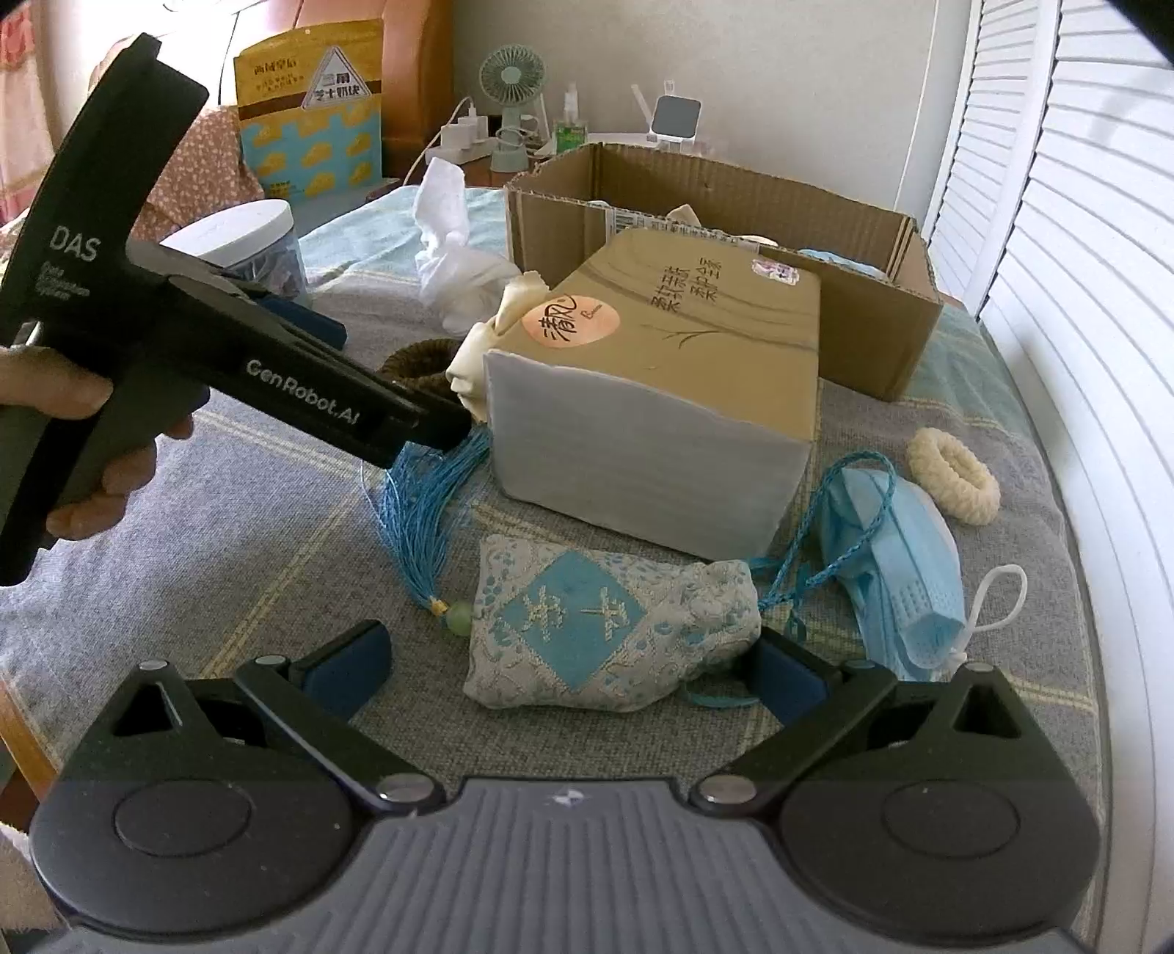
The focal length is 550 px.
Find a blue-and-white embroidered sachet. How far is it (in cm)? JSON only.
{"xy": [569, 627], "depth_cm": 13.1}
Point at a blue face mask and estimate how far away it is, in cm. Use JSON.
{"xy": [902, 581], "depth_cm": 12.5}
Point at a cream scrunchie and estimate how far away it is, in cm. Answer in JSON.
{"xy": [943, 465], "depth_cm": 16.8}
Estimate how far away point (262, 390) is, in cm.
12.8
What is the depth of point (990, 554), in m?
0.169
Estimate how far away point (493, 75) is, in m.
0.622
